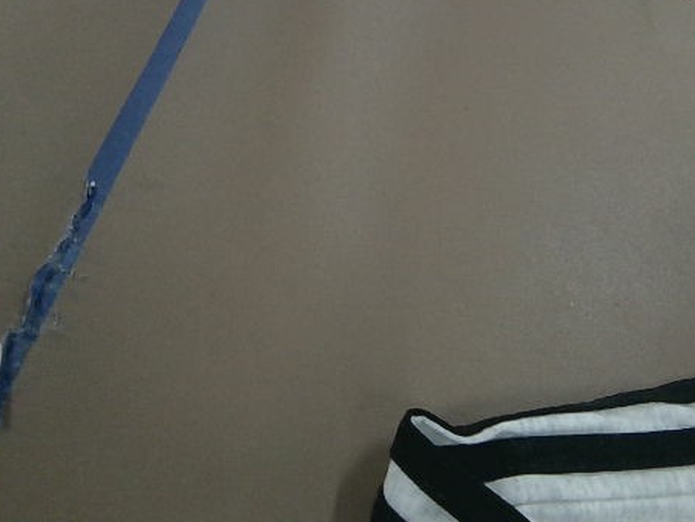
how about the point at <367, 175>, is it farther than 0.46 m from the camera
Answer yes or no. No.
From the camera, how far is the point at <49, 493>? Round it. 0.19 m.
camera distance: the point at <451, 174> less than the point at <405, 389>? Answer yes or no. No.
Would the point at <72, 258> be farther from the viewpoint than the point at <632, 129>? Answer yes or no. No.
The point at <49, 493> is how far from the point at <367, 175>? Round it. 0.14 m.
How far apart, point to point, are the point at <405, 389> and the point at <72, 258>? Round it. 0.11 m.
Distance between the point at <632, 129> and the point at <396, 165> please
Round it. 0.11 m.
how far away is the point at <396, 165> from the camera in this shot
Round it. 0.27 m.
